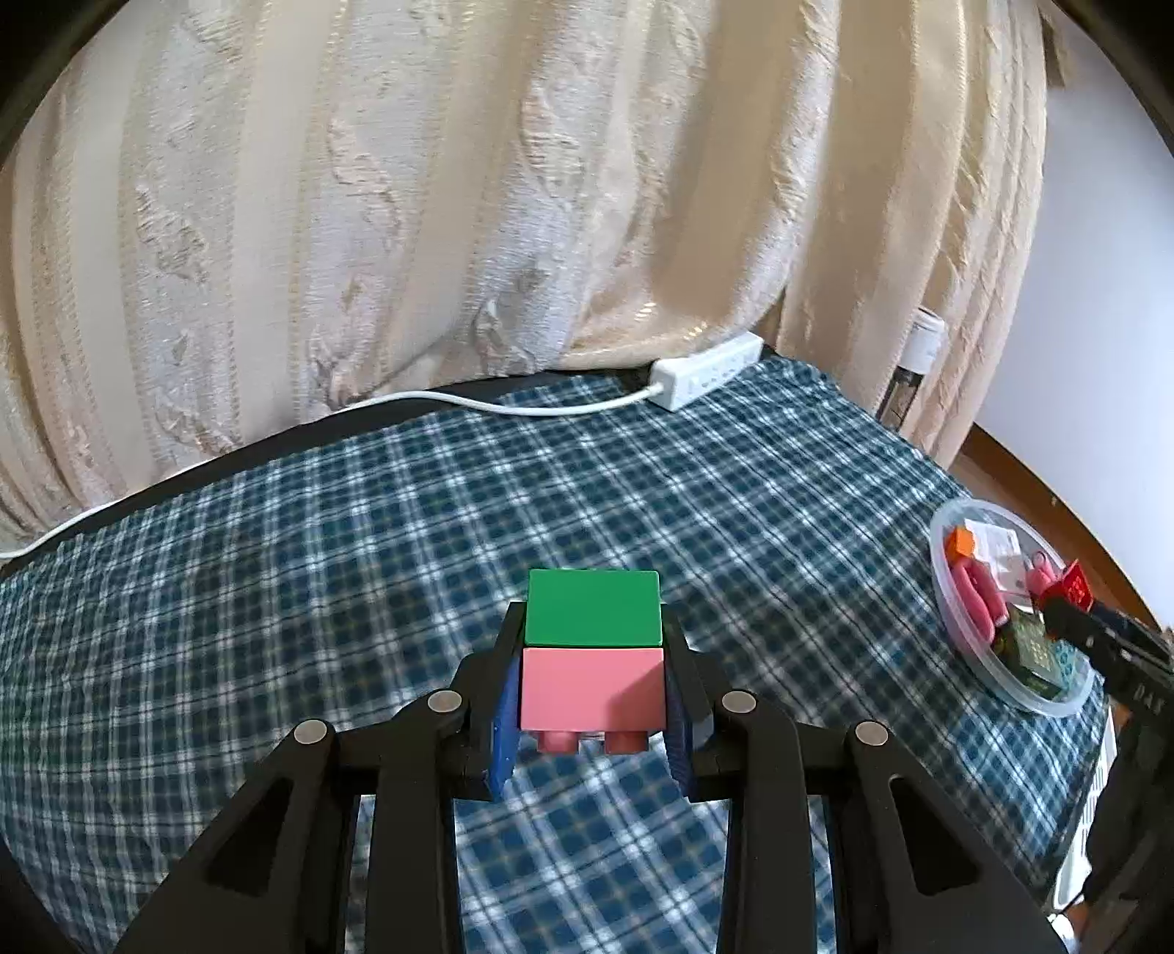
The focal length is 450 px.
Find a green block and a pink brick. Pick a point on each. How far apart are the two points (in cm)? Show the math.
Green block: at (572, 607), depth ≈ 10.1 cm
Pink brick: at (572, 690), depth ≈ 9.1 cm
Difference in the image plane ≈ 1.6 cm
Depth difference = 10.1 − 9.1 = 1.0 cm
Total distance = √(difference in the image plane² + depth difference²) = √(1.6² + 1.0²) = 1.9 cm
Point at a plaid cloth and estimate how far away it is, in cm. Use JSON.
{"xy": [332, 581], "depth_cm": 25.1}
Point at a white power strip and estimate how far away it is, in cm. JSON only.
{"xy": [687, 379], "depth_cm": 41.1}
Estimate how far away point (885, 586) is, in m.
0.273
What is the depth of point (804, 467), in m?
0.372
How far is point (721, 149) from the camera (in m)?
0.329
